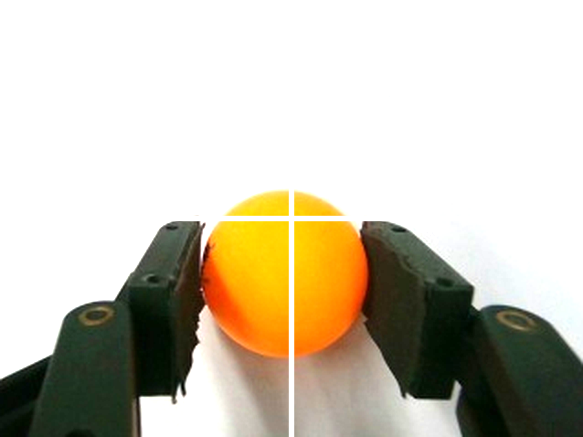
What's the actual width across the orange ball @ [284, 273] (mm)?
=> Around 35 mm.
